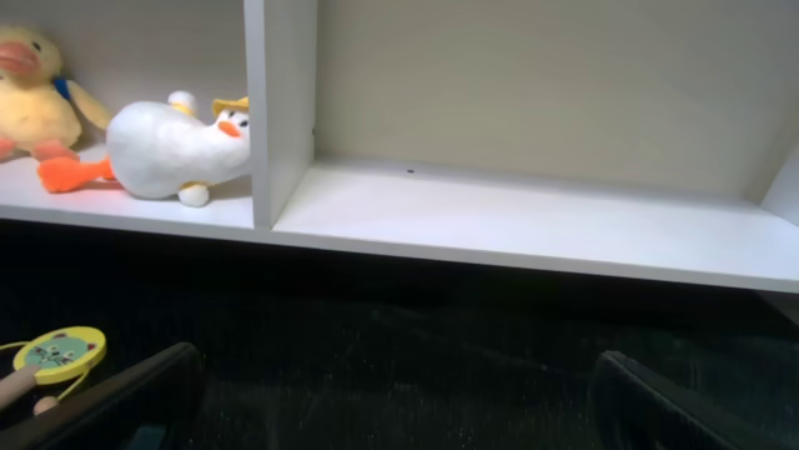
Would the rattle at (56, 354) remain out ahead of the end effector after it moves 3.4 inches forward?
Yes.
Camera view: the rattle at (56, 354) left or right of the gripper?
The rattle at (56, 354)? left.
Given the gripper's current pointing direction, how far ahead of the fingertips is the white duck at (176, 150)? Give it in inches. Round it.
9 inches ahead.
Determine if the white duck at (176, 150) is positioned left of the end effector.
Yes.
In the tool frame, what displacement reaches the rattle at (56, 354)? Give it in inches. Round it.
Move 9 inches to the left, 5 inches down and 5 inches forward.
